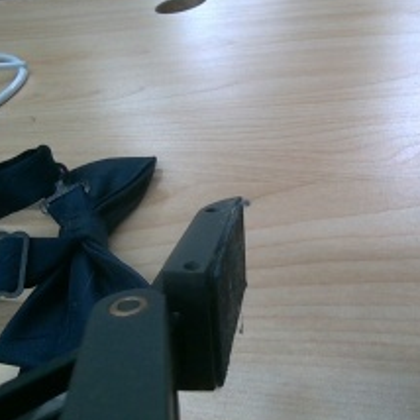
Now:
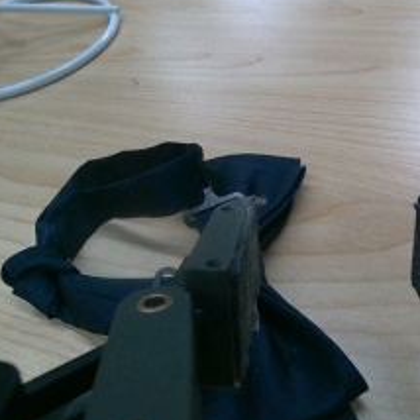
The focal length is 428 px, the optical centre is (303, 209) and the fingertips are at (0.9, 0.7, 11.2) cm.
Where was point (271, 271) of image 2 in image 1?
[116, 242]
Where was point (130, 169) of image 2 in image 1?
out of view
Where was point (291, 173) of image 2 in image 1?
[139, 167]
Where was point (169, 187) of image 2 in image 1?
[25, 183]
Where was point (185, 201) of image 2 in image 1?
[41, 193]
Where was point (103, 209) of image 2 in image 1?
out of view
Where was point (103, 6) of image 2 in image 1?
[12, 63]
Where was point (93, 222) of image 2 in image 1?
out of view
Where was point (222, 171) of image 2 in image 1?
[83, 171]
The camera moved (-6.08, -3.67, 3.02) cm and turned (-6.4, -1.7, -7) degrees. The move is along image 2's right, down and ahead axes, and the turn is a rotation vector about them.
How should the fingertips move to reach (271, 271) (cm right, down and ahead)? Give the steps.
Same point in image 1: (116, 242)
Lens distortion: small
Corrected for the turn = (116, 242) rotated by (6.4, 1.7, 7) degrees = (131, 172)
Shift in x = 131 - 271 = -140 px
Pixels from centre = 131 - 303 = -172 px
Depth = (focal length * move right - pixels from centre * move ahead) / shift = (428 * (-6.08) - (-172) * 3.02) / (-140) = (-2602.24 - (-519.44)) / (-140) = -2082.8 / (-140) = 14.9 cm
Right of the camera = (x - centre x) * depth / focal length = (271 - 303) * 14.9 / 428 = -1.1 cm
Down from the camera = (y - centre y) * depth / focal length = (271 - 209) * 14.9 / 428 = 2.2 cm
From the fingertips = (right, down, depth) - fingertips = (-1.1, 2.2, 14.9) - (0.9, 0.7, 11.2) = (-2.0, 1.5, 3.7) cm
Between the fingers? no
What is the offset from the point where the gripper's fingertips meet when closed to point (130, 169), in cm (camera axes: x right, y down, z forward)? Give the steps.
Same point in image 1: out of view, so can't triangulate
Depth ≈ 15.0 cm
Right of the camera = (x - centre x) * depth / focal length = (130 - 303) * 15.0 / 428 = -6.1 cm
Down from the camera = (y - centre y) * depth / focal length = (169 - 209) * 15.0 / 428 = -1.4 cm
From the fingertips = (right, down, depth) - fingertips = (-6.1, -1.4, 15.0) - (0.9, 0.7, 11.2) = (-7.0, -2.1, 3.8) cm
Between the fingers? no
